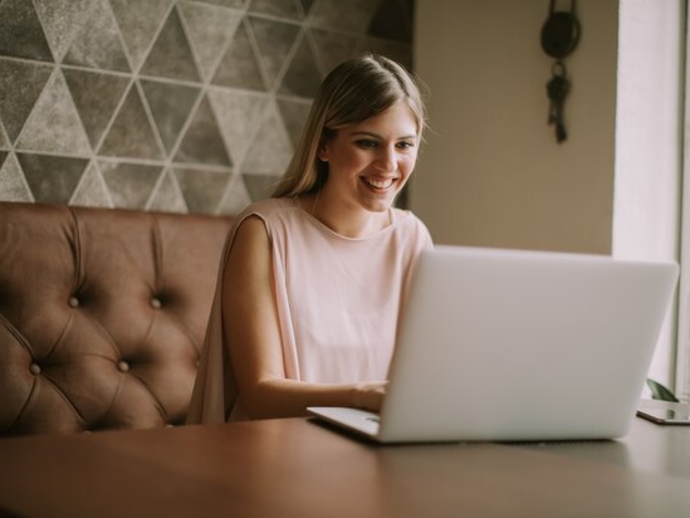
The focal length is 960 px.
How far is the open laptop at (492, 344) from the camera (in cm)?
102.8
